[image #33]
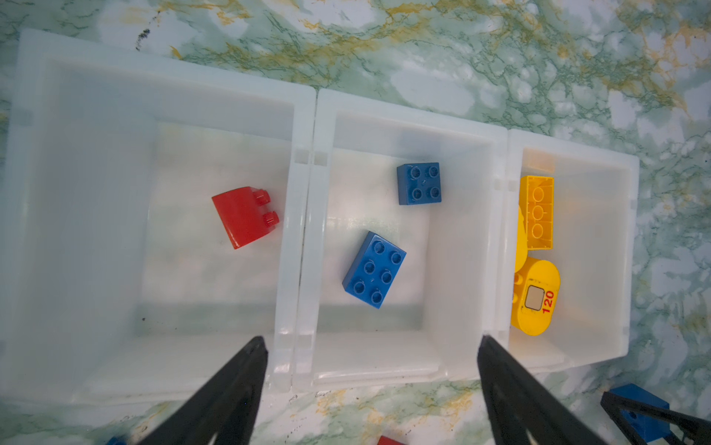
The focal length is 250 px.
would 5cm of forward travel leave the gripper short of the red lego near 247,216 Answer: yep
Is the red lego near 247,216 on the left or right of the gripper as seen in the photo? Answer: left
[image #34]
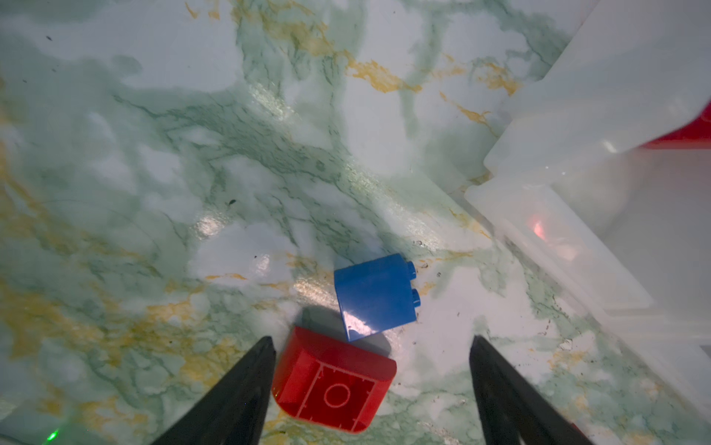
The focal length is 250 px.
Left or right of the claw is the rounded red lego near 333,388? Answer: left
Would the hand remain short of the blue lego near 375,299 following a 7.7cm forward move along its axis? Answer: nope
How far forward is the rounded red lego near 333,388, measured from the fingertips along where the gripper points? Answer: 1.4cm
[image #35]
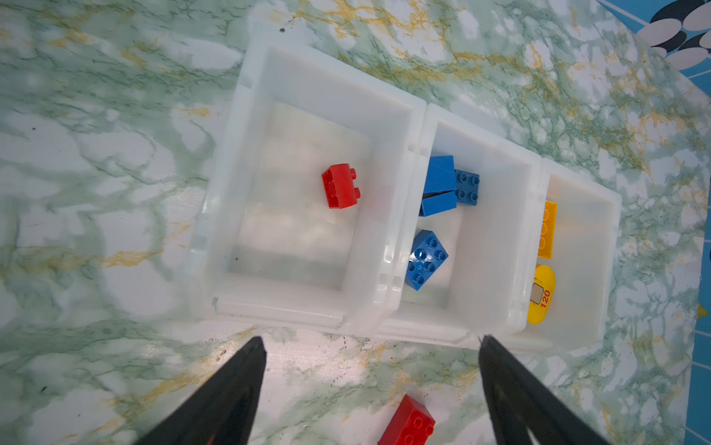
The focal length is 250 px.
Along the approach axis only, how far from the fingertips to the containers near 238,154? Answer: 8.1cm
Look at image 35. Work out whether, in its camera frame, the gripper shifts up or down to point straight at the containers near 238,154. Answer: up
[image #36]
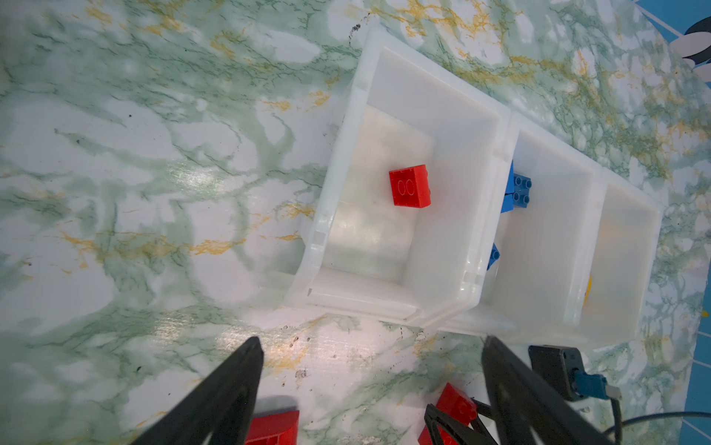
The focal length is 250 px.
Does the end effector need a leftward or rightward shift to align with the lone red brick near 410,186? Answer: right
